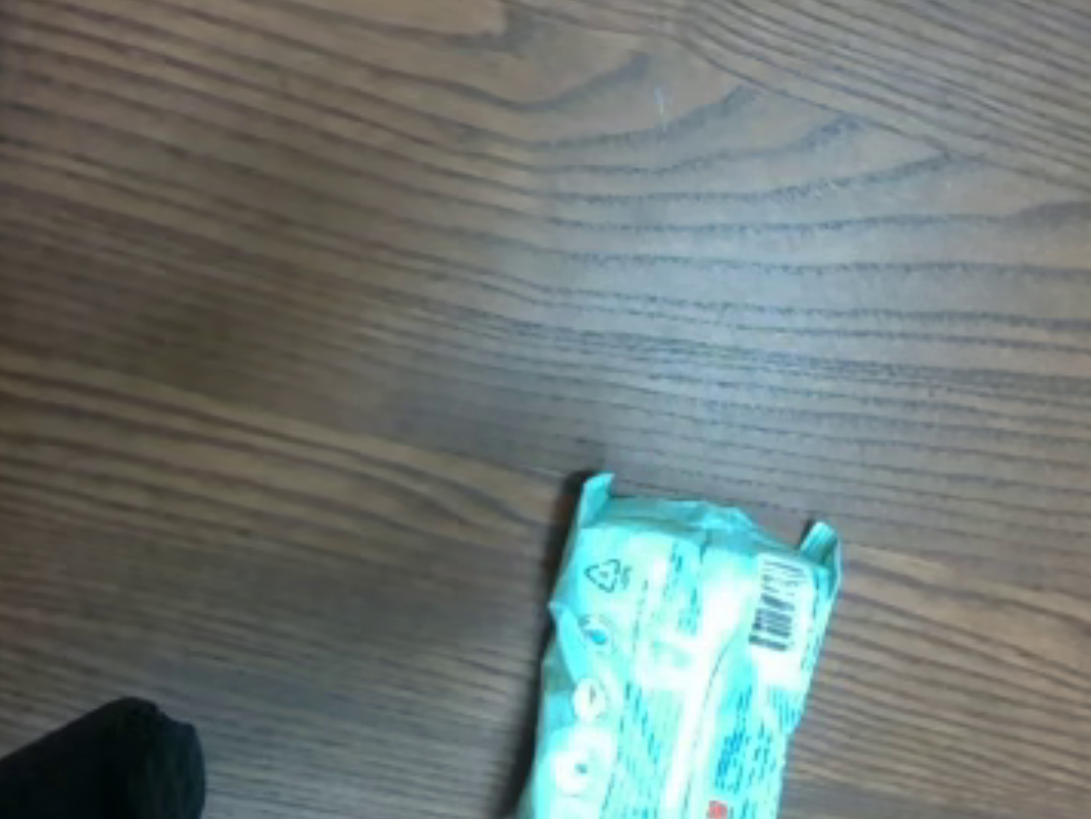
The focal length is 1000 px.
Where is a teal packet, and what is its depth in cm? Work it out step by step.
Position in the image: (692, 597)
Endpoints: (541, 699), (785, 755)
Span in the image = sqrt((785 - 541)^2 + (755 - 699)^2) = 250 px
Real span: about 6.8 cm
Depth = focal length * real span / span in the image = 1000 * 6.8 / 250 = 27.2 cm
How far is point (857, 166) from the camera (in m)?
0.29
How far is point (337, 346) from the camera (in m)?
0.27
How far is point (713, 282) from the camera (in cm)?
28.5
